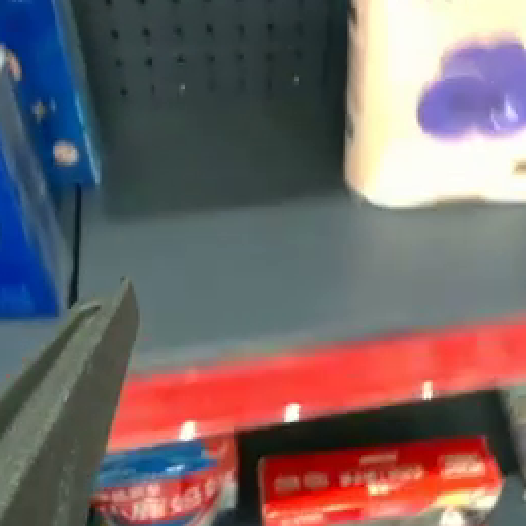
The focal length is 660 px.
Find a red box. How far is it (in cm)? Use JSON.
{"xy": [399, 498], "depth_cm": 64.4}
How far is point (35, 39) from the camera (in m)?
0.400
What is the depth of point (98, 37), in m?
0.524
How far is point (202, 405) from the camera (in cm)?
37.8
